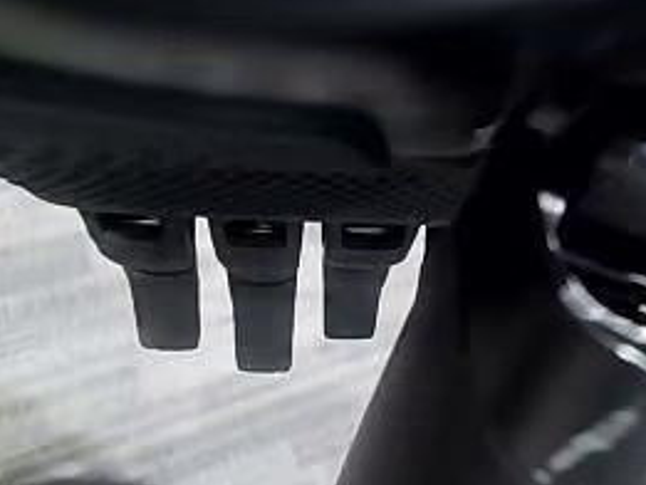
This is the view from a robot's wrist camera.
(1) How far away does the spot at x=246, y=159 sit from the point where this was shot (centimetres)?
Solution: 7.1 centimetres.
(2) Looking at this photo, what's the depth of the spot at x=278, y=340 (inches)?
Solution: 7.6 inches.
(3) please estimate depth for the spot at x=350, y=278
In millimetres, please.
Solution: 154 millimetres.
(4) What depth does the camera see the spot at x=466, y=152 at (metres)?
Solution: 0.063 metres.
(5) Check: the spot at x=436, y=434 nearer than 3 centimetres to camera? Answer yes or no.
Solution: No.
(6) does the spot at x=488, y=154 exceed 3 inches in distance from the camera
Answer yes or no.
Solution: No.
